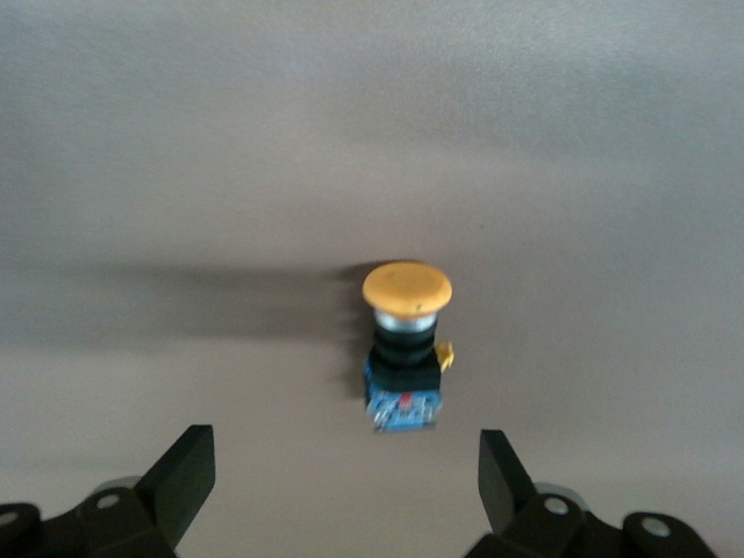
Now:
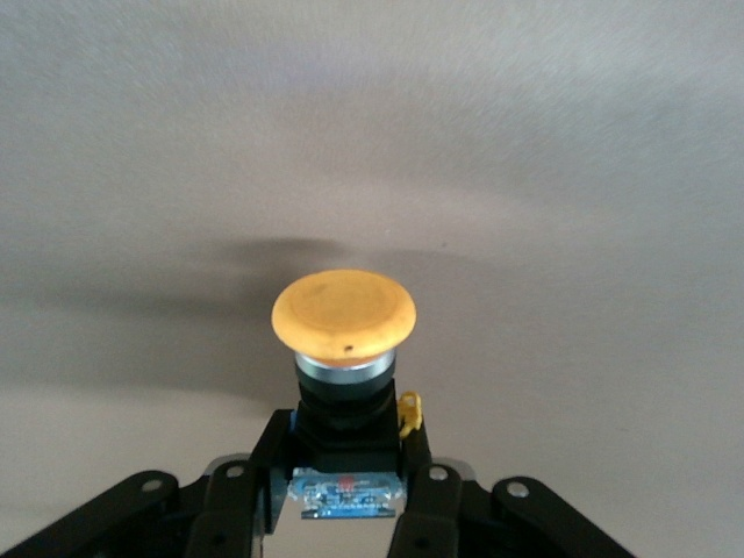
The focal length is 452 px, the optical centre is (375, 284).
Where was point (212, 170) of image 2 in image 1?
[301, 180]
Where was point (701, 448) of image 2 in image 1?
[701, 379]
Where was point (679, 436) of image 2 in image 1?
[682, 370]
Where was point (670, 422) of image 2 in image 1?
[673, 359]
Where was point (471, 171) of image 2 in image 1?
[502, 165]
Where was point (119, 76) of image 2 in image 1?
[231, 115]
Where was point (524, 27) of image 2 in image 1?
[539, 52]
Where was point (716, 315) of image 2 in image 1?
[706, 266]
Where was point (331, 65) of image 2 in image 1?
[392, 93]
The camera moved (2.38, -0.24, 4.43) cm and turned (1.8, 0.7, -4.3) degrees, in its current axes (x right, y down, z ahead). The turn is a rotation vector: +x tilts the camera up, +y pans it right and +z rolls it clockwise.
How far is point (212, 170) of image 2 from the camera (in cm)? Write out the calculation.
Same point in image 1: (301, 180)
Lens distortion: small
Corrected for the turn = (301, 180) rotated by (-1.8, -0.7, 4.3) degrees = (303, 189)
Shift in x = 303 - 212 = 91 px
Pixels from centre = 303 - 375 = -72 px
Depth = (focal length * move right - pixels from centre * move ahead) / shift = (452 * 2.38 - (-72) * 4.43) / 91 = (1075.76 - (-318.96)) / 91 = 1394.72 / 91 = 15.3 cm
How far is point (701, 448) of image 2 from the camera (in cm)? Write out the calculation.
Same point in image 1: (701, 379)
Lens distortion: small
Corrected for the turn = (701, 379) rotated by (-1.8, -0.7, 4.3) degrees = (687, 417)
Shift in y = 417 - 448 = -31 px
Pixels from centre = 417 - 284 = 133 px
Depth = (focal length * move down - pixels from centre * move ahead) / shift = (452 * (-0.24) - 133 * 4.43) / (-31) = (-108.48 - 589.19) / (-31) = -697.67 / (-31) = 22.5 cm
